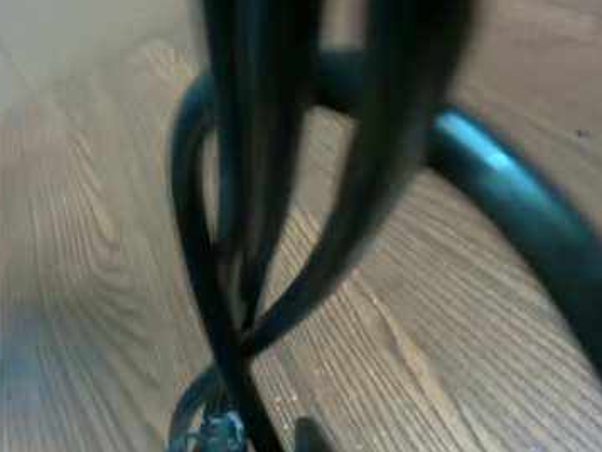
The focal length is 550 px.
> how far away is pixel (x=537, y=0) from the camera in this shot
64.1 centimeters
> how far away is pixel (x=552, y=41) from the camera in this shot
57.1 centimeters
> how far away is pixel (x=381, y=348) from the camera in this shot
35.9 centimeters
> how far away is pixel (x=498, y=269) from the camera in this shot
38.2 centimeters
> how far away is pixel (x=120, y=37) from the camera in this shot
87.3 centimeters
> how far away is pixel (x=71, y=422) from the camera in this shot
37.8 centimeters
